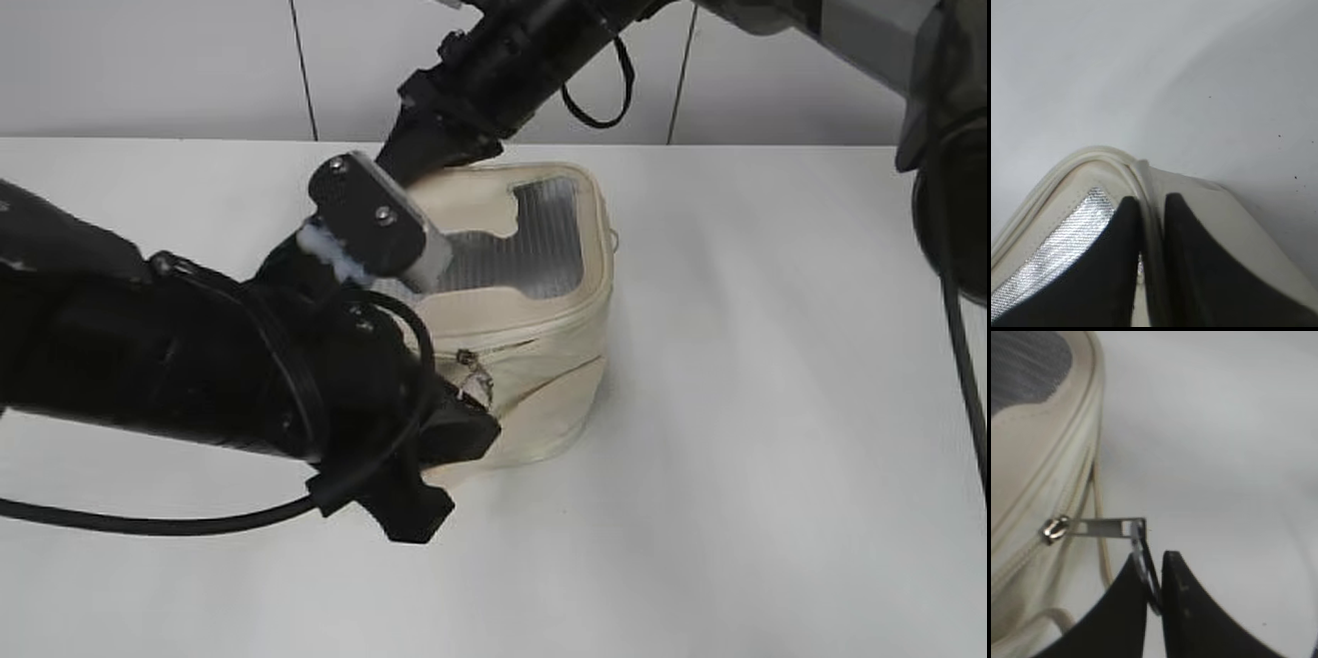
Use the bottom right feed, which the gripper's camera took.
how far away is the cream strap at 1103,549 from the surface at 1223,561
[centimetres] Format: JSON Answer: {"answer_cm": 9}
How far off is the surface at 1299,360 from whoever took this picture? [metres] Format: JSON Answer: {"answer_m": 0.33}
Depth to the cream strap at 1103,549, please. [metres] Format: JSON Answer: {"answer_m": 0.24}
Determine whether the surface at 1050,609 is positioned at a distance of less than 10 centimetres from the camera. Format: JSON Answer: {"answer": false}
